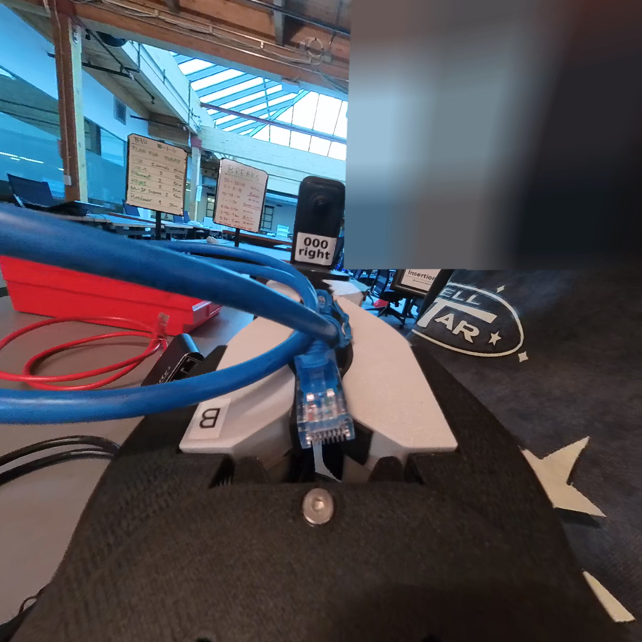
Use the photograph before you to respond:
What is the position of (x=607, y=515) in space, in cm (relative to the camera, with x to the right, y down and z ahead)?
(12.2, 8.3, 11.5)

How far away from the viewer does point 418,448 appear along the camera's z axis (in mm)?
63

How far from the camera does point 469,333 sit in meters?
0.227

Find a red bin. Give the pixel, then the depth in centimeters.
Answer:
(87, 295), 41.7 centimeters

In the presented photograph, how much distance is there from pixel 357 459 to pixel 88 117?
278.48 inches

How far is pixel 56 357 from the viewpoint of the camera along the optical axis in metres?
0.327

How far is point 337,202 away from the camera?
249mm

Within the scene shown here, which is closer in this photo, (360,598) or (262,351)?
(360,598)

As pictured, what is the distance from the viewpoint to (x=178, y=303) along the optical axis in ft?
1.389

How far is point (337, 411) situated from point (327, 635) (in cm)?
3.7

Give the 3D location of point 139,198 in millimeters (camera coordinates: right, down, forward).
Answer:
(-888, -597, 1316)

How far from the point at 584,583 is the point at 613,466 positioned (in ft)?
0.392

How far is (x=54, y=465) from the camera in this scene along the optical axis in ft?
0.637

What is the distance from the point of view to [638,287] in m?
0.149

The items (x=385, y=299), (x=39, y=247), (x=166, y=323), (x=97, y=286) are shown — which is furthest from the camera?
(x=385, y=299)

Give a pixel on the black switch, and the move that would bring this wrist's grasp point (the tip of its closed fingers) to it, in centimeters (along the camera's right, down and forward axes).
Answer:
(174, 364), offset (-13.9, 5.1, 11.2)

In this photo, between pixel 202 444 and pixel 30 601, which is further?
pixel 30 601

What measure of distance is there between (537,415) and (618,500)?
4.6cm

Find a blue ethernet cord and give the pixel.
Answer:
(145, 271)

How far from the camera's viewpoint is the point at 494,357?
19.9 centimetres

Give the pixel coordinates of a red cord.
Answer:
(87,357)
